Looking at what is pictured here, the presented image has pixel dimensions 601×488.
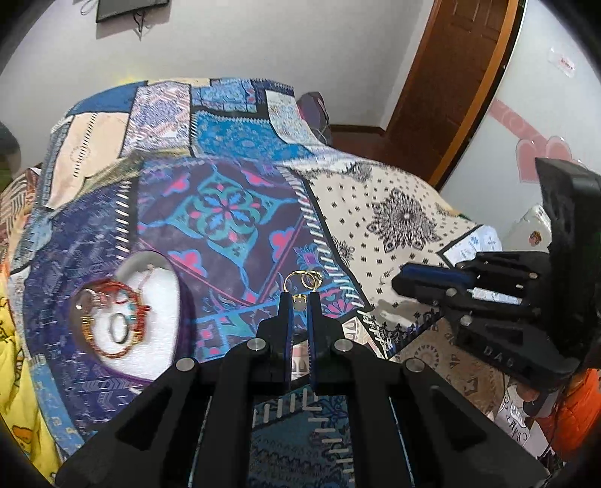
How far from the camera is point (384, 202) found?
11.81 inches

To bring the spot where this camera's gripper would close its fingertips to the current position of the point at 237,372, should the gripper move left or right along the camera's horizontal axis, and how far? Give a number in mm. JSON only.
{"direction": "left", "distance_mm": 20}

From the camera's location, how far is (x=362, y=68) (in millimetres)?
1395

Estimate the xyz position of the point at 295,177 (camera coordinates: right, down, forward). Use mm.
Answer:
(-7, -82, 286)

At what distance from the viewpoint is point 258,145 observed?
49.0cm

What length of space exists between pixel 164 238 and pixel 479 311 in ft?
0.823

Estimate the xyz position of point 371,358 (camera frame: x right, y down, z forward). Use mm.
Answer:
(24, 41, 71)

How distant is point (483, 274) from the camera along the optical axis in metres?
0.130

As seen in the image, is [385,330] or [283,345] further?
[385,330]

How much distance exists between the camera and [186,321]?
13.8 cm

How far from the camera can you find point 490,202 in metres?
0.815

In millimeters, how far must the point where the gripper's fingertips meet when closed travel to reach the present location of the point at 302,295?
76

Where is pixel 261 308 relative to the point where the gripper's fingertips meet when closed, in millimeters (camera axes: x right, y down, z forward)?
(-33, 20, 54)

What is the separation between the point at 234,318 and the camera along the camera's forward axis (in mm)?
171

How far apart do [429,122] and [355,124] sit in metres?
0.687

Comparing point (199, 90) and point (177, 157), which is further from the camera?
point (199, 90)

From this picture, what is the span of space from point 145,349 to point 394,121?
231.3 cm

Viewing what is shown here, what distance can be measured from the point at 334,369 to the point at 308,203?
21.4 cm

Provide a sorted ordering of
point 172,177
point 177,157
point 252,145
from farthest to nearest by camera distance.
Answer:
point 252,145 → point 177,157 → point 172,177

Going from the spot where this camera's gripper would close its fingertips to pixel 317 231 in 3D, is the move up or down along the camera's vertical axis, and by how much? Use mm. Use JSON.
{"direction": "up", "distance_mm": 46}

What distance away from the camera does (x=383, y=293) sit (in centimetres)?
22.7

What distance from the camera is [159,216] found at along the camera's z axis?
19.6cm

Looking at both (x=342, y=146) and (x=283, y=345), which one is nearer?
(x=283, y=345)

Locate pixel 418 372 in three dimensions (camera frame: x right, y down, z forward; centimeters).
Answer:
(3.9, 4.3, 6.0)

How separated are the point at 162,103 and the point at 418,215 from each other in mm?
646

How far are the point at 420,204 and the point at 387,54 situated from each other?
1.889 m

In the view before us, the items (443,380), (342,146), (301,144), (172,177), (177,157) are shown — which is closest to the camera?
(443,380)
